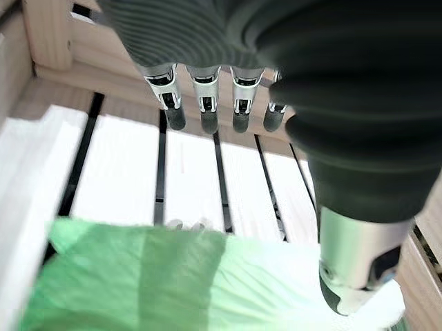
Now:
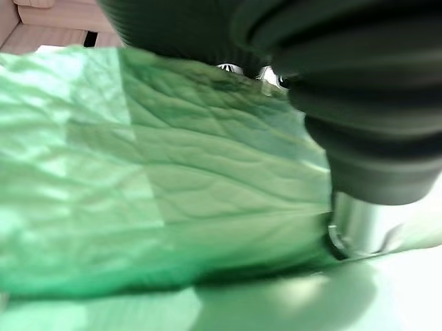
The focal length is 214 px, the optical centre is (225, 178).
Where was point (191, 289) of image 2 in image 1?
out of view
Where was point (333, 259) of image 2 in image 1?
out of view
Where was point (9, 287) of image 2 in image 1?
out of view
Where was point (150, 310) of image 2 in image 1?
out of view
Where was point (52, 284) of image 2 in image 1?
out of view
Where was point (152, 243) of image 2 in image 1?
out of view
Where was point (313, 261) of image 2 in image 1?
out of view
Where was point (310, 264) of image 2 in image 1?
out of view
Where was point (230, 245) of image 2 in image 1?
out of view
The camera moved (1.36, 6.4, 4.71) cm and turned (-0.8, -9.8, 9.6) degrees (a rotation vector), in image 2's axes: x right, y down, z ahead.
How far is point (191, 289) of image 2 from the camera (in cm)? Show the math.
In image 1: out of view, so can't triangulate
Estimated depth ~ 8.2 cm
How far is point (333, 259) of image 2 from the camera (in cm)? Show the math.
In image 1: out of view, so can't triangulate
Estimated depth ~ 9.3 cm
